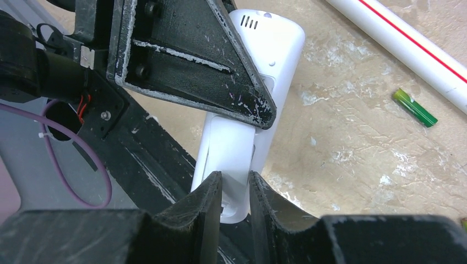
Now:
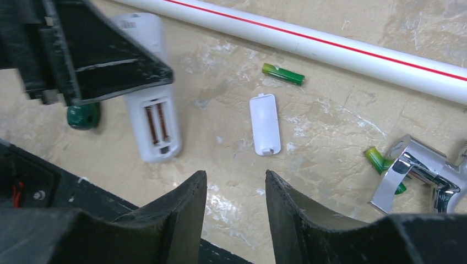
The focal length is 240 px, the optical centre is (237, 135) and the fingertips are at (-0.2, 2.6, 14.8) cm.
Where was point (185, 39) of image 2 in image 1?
[317, 21]
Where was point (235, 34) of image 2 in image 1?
[379, 41]
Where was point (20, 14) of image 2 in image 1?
out of view
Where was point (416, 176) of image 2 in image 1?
out of view
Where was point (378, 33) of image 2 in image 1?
out of view
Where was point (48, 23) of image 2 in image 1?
out of view
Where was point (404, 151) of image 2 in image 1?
out of view
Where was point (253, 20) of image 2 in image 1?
[409, 34]
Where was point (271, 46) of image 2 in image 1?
[416, 73]
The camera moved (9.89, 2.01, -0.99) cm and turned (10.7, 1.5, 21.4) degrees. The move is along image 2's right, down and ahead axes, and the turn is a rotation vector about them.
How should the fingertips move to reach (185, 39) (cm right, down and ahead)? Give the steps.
In image 1: (317, 21)
Lens distortion: small
Without the rotation = (317, 21) rotated by (-10.7, -1.5, -21.4) degrees = (269, 54)
Parallax in x = 269 - 185 = 84 px
Pixels from centre = 269 - 237 = 32 px
Depth = (focal length · move right - pixels from centre · move ahead) / parallax = (240 · 9.89 - 32 · (-0.99)) / 84 = (2373.6 - (-31.68)) / 84 = 2405.28 / 84 = 28.6 cm
Right of the camera = (x - centre x) · depth / focal length = (185 - 237) · 28.6 / 240 = -6.2 cm
Down from the camera = (y - centre y) · depth / focal length = (39 - 135) · 28.6 / 240 = -11.4 cm
Offset = (right, down, depth) - fingertips = (-6.2, -11.4, 28.6) - (-0.2, 2.6, 14.8) = (-6.0, -14.0, 13.8) cm
Between the fingers? no
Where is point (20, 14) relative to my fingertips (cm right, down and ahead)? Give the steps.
In image 1: out of view, so can't triangulate
Estimated depth ≈ 13.1 cm
Right of the camera ≈ -12.0 cm
Down from the camera ≈ -6.7 cm
Offset = (right, down, depth) - fingertips = (-12.0, -6.7, 13.1) - (-0.2, 2.6, 14.8) = (-11.8, -9.3, -1.7) cm
Between the fingers? no
